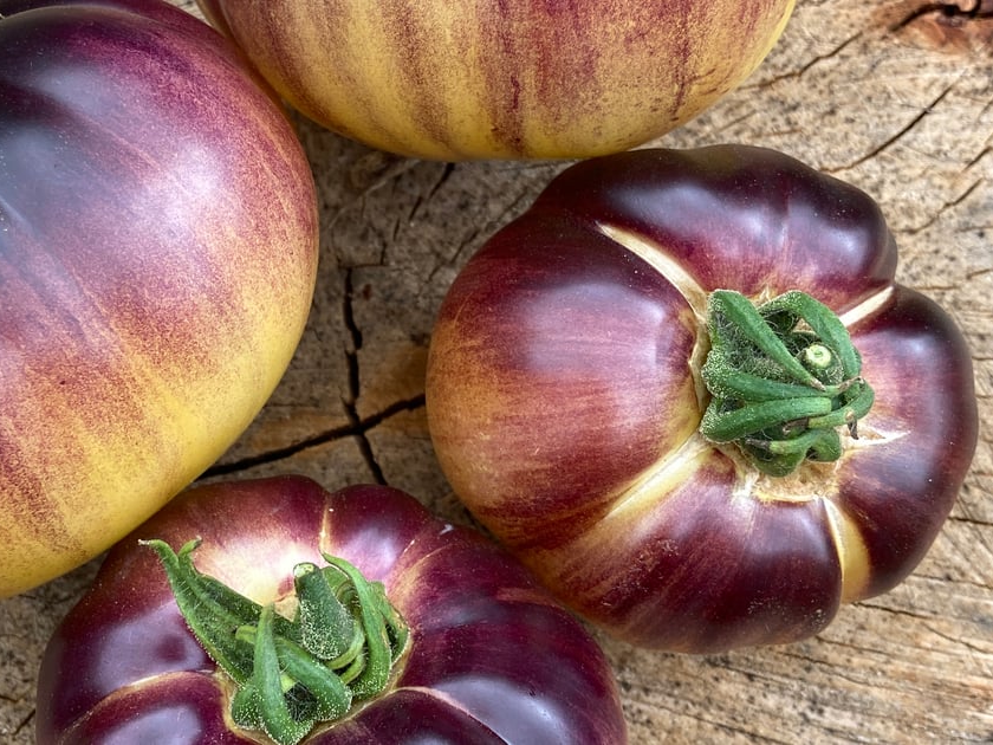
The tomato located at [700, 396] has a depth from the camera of 28 centimetres.
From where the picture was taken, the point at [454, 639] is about 27 centimetres away.
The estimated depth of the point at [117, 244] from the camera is 26 centimetres.
